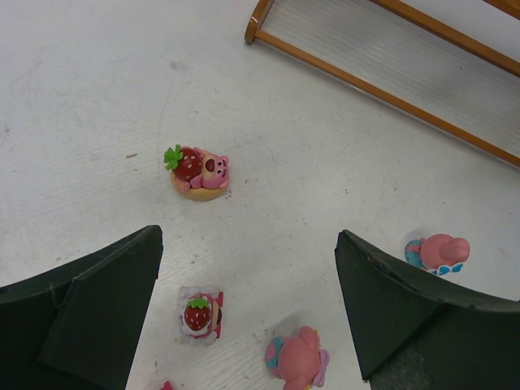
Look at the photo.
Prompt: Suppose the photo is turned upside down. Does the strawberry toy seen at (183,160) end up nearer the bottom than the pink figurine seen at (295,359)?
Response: Yes.

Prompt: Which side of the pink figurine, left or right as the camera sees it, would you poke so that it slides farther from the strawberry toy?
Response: Left.

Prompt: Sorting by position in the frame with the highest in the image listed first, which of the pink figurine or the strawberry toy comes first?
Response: The strawberry toy.

